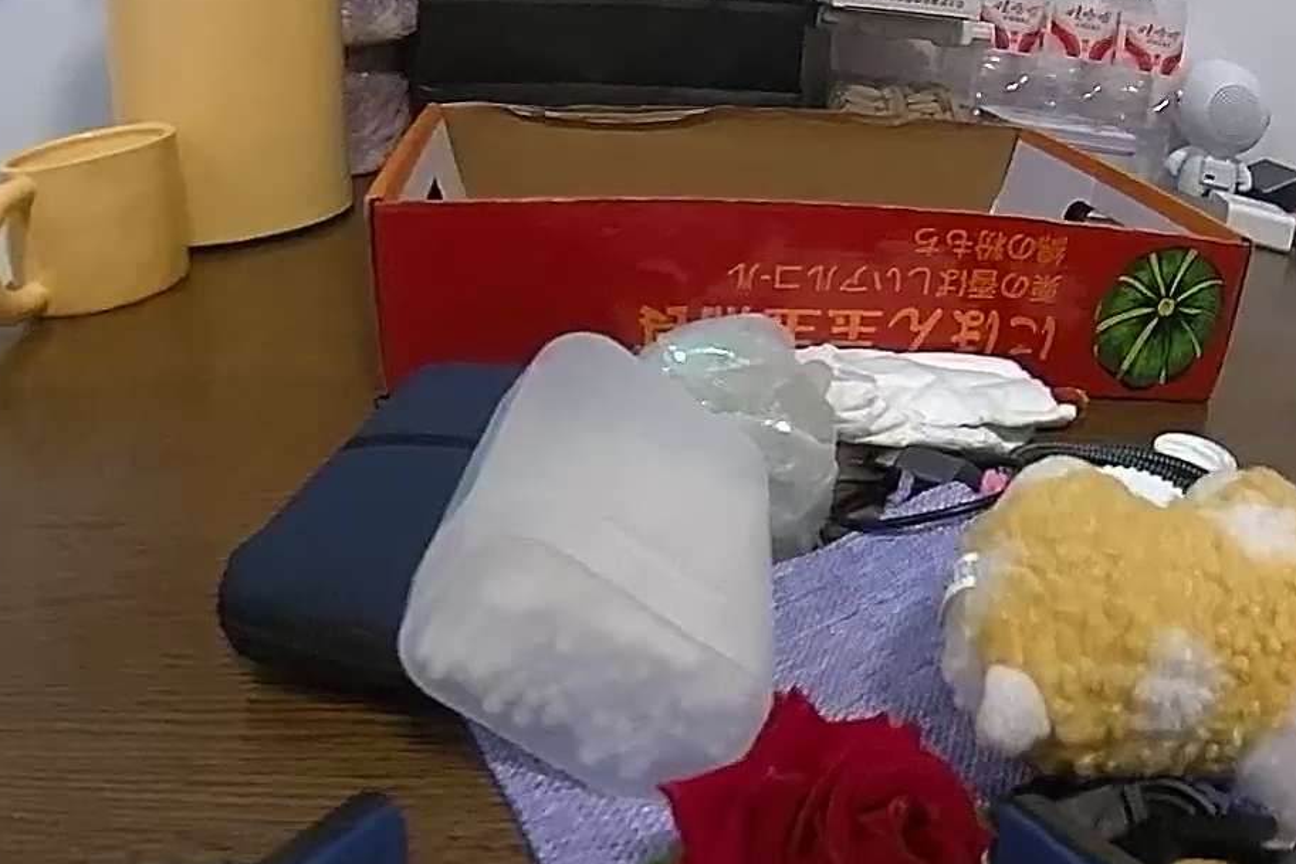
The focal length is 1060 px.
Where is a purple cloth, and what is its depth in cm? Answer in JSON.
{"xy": [858, 609], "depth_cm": 24.6}
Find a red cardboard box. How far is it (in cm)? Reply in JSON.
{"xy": [518, 230], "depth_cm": 32.1}
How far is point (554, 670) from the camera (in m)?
0.180
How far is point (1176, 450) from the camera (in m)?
0.333
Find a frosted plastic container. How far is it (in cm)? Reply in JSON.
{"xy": [589, 589], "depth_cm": 17.5}
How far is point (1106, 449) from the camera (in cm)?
32.2
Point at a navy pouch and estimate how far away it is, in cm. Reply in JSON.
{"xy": [314, 589], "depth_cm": 21.0}
